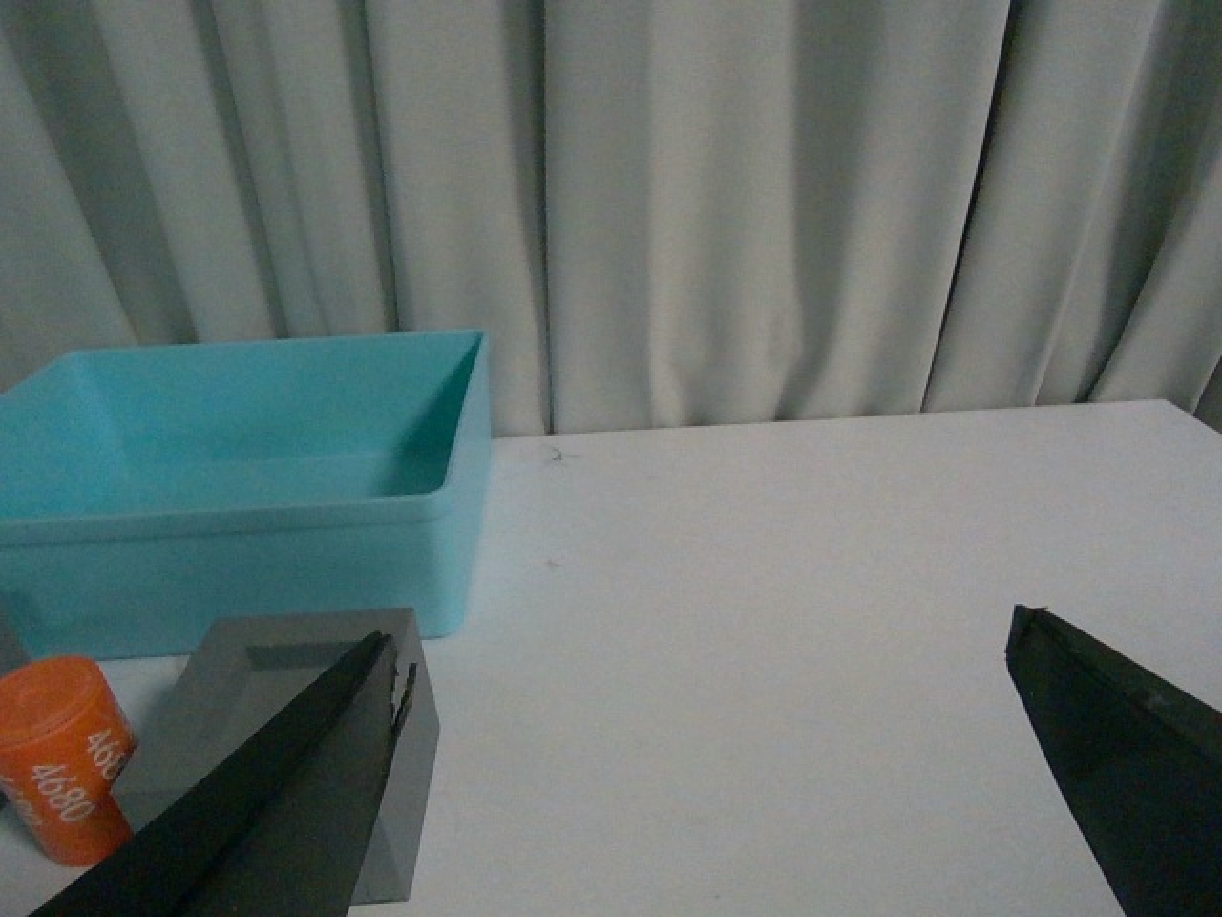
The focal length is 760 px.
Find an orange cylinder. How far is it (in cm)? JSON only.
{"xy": [65, 734], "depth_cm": 29.3}
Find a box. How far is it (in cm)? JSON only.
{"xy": [188, 486], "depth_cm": 58.4}
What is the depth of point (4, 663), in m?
0.360
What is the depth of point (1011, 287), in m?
0.588
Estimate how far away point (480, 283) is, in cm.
57.1
